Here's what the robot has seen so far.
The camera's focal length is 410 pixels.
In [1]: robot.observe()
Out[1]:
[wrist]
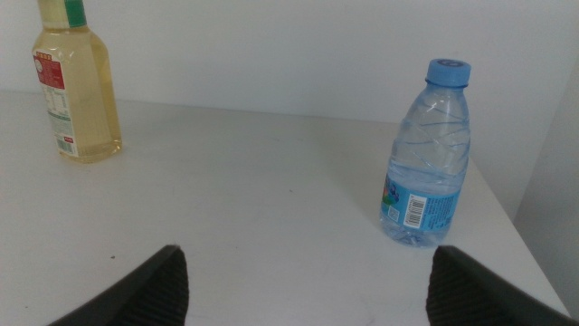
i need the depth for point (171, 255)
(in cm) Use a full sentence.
The camera sees point (171, 255) at a depth of 10.4 cm.

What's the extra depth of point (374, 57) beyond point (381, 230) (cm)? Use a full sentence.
The offset in depth of point (374, 57) relative to point (381, 230) is 19.9 cm.

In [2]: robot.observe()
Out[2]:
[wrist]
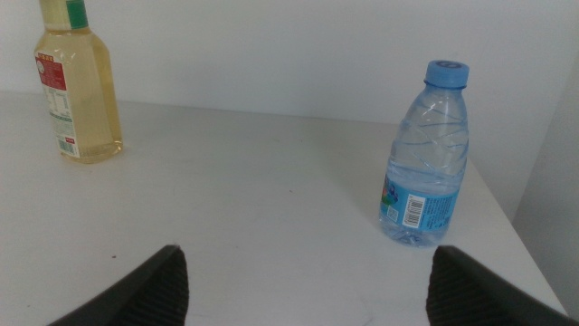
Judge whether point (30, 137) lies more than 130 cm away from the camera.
no

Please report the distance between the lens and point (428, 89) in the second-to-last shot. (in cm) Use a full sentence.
Point (428, 89) in the second-to-last shot is at a depth of 33.4 cm.

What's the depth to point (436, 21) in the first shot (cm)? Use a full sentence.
Measured from the camera, point (436, 21) in the first shot is 57.4 cm away.

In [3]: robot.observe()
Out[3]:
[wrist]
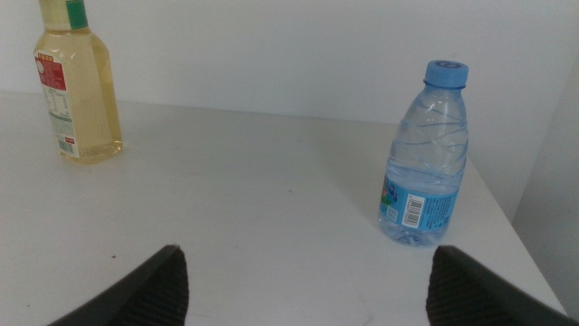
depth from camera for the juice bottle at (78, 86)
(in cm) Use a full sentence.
The distance from the camera to the juice bottle at (78, 86) comes out to 43.1 cm.

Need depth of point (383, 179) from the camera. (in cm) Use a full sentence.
Point (383, 179) appears at a camera distance of 49.8 cm.

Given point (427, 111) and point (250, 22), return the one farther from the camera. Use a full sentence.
Between point (427, 111) and point (250, 22), the greater distance from the camera belongs to point (250, 22).

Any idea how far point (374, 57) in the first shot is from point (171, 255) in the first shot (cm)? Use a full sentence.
In the real scene, point (374, 57) in the first shot and point (171, 255) in the first shot are separated by 55.5 cm, point to point.

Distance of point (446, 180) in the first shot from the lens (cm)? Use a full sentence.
The camera is separated from point (446, 180) in the first shot by 34.9 cm.

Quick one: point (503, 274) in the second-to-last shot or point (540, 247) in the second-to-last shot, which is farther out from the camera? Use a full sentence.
Between point (503, 274) in the second-to-last shot and point (540, 247) in the second-to-last shot, the one that lies farther from the camera is point (540, 247) in the second-to-last shot.

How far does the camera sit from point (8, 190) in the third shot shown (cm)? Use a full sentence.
The camera depth at point (8, 190) in the third shot shown is 42.0 cm.

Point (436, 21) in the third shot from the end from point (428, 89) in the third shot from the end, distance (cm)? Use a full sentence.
Point (436, 21) in the third shot from the end and point (428, 89) in the third shot from the end are 29.2 cm apart.

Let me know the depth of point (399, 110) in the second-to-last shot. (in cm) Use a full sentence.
Point (399, 110) in the second-to-last shot is at a depth of 64.9 cm.

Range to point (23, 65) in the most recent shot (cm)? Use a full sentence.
Seen from the camera, point (23, 65) in the most recent shot lies at a depth of 64.7 cm.

